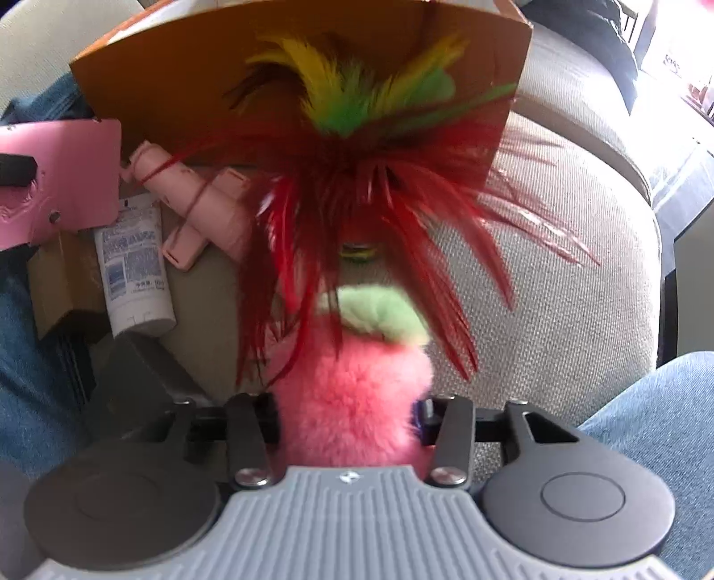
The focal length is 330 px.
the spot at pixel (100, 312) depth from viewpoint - 173 millimetres.
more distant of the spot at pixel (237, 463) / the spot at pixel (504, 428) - The spot at pixel (504, 428).
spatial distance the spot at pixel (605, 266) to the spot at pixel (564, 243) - 39 millimetres.
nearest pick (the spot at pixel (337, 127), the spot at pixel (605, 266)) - The spot at pixel (337, 127).
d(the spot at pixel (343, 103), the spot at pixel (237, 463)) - 127 millimetres.
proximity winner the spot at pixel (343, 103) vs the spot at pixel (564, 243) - The spot at pixel (343, 103).
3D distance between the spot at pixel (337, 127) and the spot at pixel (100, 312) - 177 millimetres.
